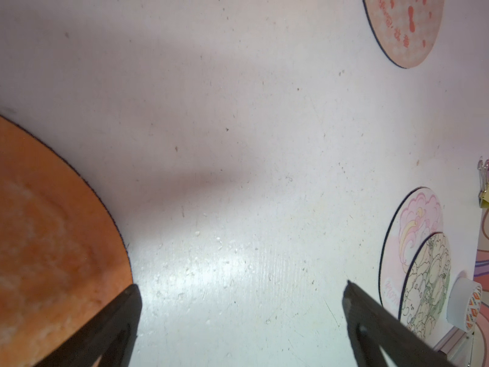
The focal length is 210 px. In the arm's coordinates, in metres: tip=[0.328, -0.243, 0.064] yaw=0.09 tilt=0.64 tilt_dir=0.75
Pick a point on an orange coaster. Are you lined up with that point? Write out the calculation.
Orange coaster: pixel (405, 22)
Going straight down, the gripper lands at: (201, 255)
Gap right in the image ~ 0.237 m
Gap up in the image ~ 0.201 m
Image right, in the arm's axes = (cos(yaw), sin(yaw)) = (cos(0.09), sin(0.09)) = (0.996, 0.090)
Image up, in the arm's axes = (-sin(yaw), cos(yaw)) = (-0.090, 0.996)
Move = gap right * image right + gap up * image up = 0.237 * (0.996, 0.090) + 0.201 * (-0.090, 0.996) = (0.218, 0.222) m
Goal = tip + move = (0.328, -0.243) + (0.218, 0.222) = (0.546, -0.021) m
Distance to move = sqrt(0.218**2 + 0.222**2) = 0.311 m
Lined up (within 0.02 m)? 0.311 >= 0.02, so no
